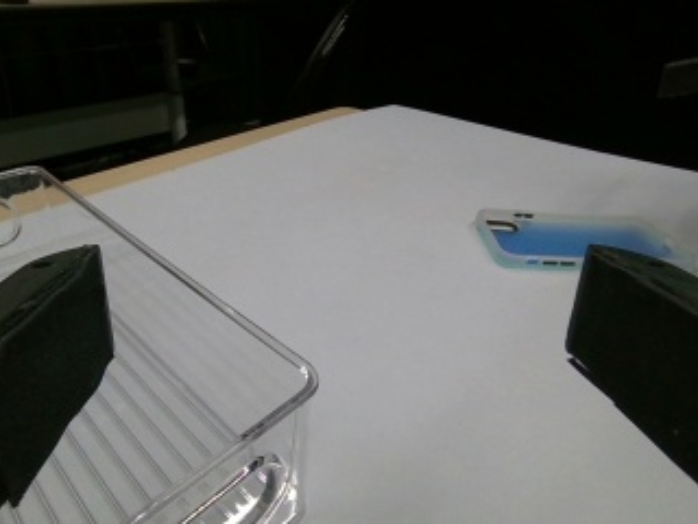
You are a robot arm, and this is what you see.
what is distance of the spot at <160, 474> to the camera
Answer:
~0.195 m
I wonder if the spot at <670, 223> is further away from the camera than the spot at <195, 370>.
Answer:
Yes
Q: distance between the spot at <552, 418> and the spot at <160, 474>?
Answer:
~0.186 m
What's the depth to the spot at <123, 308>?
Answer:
~0.286 m
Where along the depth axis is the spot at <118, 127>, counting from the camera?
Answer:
~1.624 m
